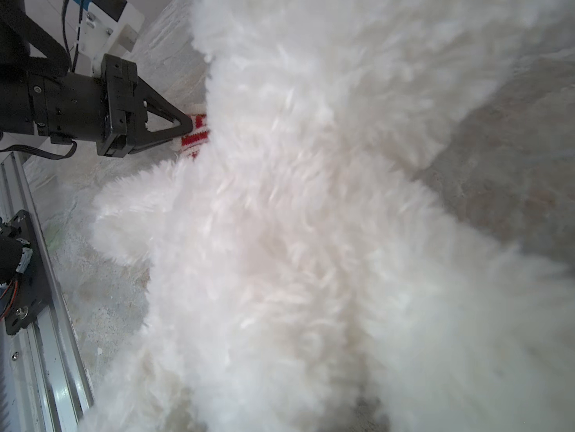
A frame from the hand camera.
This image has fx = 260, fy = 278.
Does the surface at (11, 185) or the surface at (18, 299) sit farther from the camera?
The surface at (11, 185)
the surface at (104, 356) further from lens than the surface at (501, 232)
Yes
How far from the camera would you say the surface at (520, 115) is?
9.6 inches
